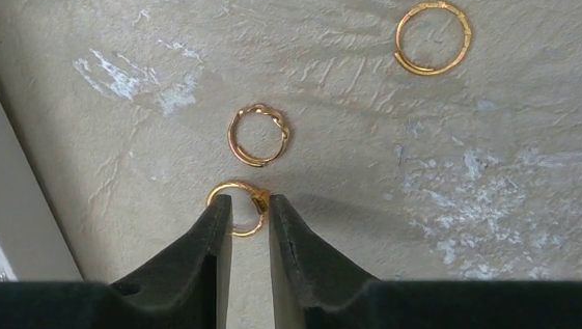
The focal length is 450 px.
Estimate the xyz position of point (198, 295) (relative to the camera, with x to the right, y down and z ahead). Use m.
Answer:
(-0.015, 0.021, 0.072)

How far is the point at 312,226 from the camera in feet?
0.527

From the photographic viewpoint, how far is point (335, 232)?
0.160m

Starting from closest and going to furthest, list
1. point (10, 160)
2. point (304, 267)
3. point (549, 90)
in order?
point (304, 267), point (549, 90), point (10, 160)

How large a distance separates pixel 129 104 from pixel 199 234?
0.236 feet

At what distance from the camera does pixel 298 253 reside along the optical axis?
0.307 ft

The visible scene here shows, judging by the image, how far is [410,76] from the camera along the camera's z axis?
0.454ft

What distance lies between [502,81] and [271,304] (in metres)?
0.112

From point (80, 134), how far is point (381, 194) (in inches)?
4.34

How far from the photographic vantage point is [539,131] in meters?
0.139

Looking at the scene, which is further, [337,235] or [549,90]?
[337,235]

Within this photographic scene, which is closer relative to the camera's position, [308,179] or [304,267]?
[304,267]

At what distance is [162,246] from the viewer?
0.569 feet

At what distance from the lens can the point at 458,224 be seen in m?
0.153

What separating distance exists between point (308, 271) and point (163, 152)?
0.305 ft

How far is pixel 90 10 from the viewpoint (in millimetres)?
144

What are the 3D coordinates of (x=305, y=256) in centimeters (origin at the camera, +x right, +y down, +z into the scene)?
(0.3, 1.9, 9.2)
